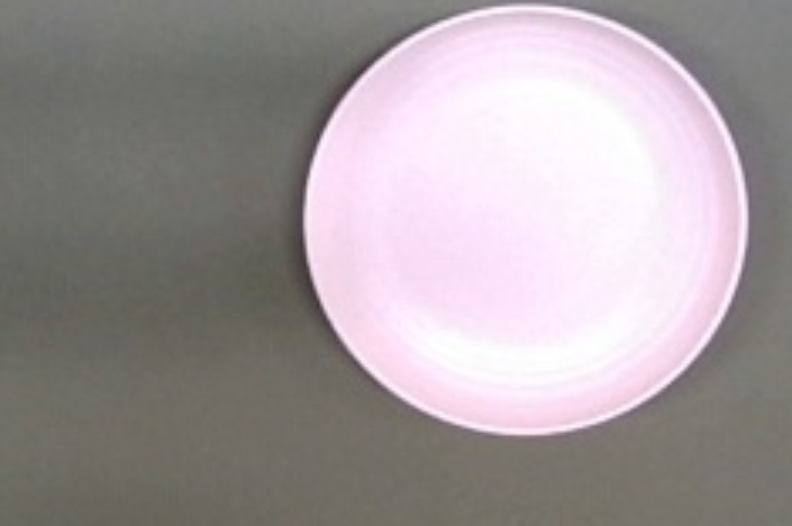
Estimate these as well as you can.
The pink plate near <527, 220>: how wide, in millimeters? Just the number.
198

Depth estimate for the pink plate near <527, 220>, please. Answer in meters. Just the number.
0.592

